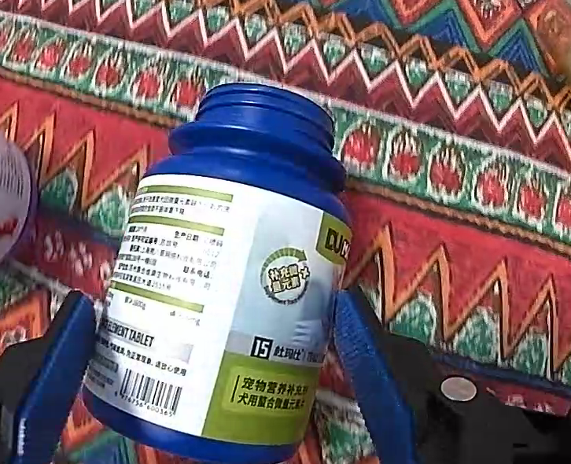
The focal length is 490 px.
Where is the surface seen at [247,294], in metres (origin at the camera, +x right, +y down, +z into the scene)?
(-0.008, 0.014, 0.106)

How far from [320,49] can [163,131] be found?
0.07m

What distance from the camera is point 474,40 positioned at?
189 millimetres

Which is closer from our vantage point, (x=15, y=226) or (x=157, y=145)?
(x=15, y=226)

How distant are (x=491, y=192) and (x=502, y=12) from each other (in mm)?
88

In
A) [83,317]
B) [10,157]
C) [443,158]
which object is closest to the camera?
[83,317]

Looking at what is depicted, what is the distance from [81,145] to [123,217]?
3.7cm

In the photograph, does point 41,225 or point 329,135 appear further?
point 41,225

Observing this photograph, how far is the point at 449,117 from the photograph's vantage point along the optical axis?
182 mm

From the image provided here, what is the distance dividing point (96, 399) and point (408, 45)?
174 millimetres

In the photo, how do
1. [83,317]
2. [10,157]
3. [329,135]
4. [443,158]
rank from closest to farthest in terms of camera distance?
[83,317] → [329,135] → [10,157] → [443,158]

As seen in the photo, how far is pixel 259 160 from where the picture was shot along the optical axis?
11.7cm

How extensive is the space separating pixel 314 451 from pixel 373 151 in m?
0.11

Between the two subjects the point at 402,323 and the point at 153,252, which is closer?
the point at 153,252

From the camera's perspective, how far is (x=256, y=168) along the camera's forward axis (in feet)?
0.37

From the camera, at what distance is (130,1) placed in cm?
19.7

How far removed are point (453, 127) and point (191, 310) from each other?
0.423ft

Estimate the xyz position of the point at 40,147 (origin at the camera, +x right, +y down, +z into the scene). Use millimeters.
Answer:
(-102, -34, 183)

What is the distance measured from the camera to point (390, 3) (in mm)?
194

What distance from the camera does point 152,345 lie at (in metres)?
0.10

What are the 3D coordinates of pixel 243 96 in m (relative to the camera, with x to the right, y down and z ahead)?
(-0.011, -0.036, 0.125)

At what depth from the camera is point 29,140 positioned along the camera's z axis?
0.603ft

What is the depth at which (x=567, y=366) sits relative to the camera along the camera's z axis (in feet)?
0.52
